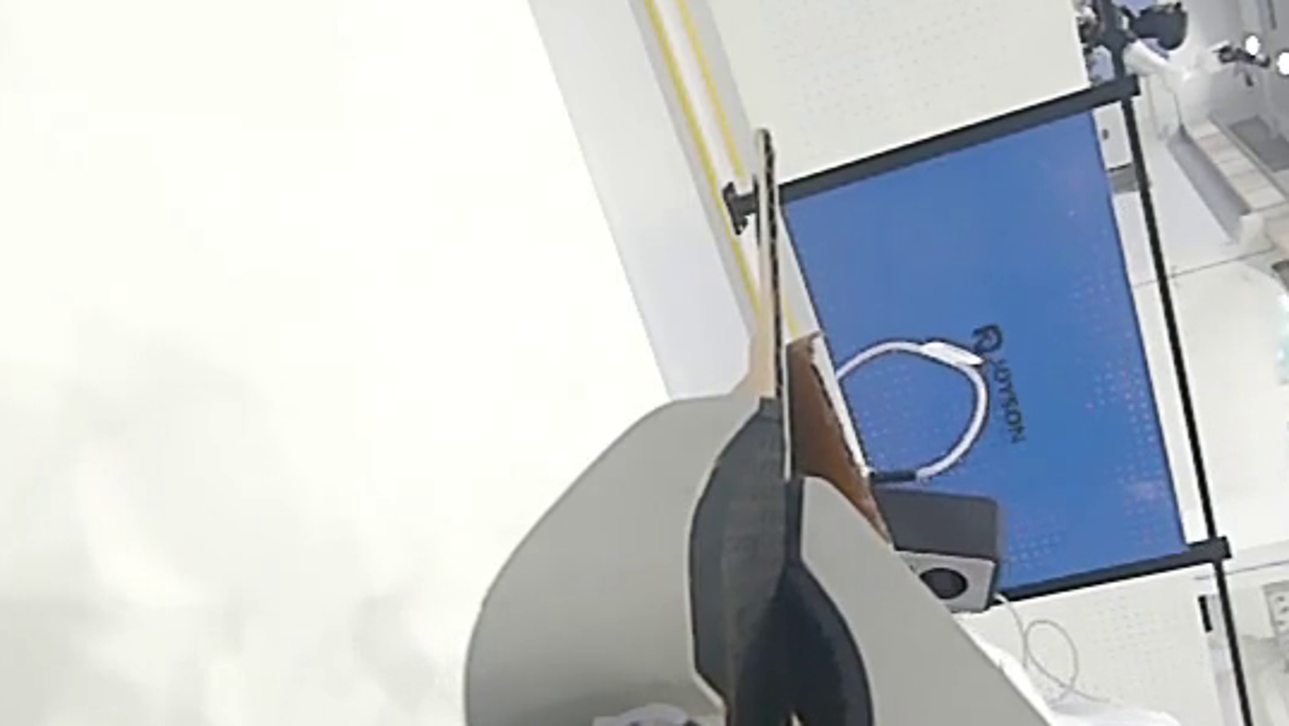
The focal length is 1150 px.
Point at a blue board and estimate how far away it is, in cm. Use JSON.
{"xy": [988, 252], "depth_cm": 328.1}
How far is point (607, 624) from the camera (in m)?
0.10
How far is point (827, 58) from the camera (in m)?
3.10
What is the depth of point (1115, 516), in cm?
361.4
